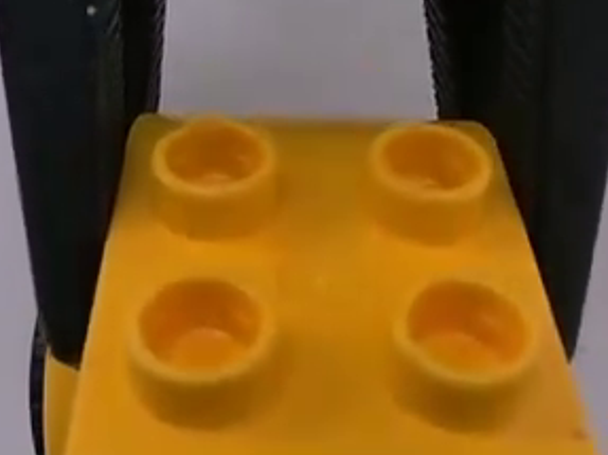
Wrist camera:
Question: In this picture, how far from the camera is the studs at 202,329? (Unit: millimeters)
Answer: Approximately 58 millimeters.

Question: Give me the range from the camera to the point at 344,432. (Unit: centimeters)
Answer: Approximately 5.3 centimeters.

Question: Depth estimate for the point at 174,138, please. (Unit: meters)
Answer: Approximately 0.067 meters.

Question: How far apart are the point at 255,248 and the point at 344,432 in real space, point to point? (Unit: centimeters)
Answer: Approximately 1.8 centimeters.

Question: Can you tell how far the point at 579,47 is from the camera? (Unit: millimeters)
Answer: Approximately 67 millimeters.

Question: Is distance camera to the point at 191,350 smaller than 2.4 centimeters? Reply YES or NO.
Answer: NO.

